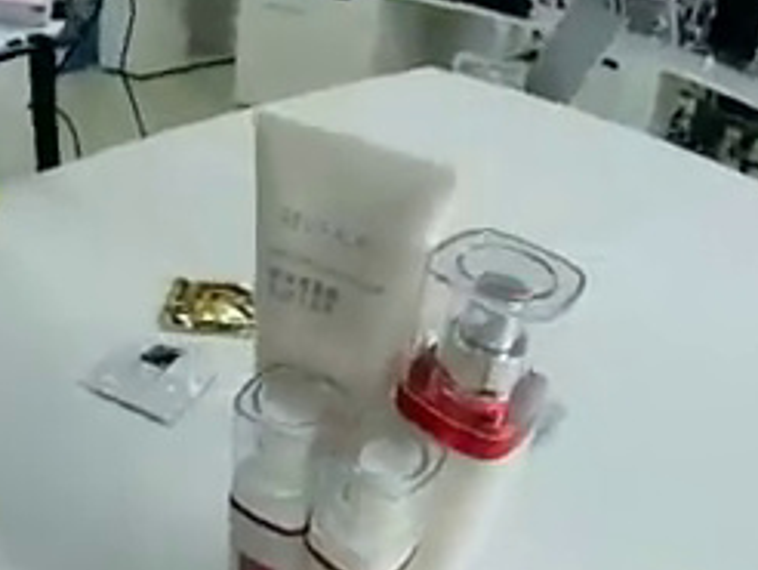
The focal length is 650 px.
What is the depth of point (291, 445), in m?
0.175
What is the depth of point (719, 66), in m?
2.472
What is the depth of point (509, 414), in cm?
17.2
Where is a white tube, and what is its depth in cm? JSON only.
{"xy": [349, 207], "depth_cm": 17.4}
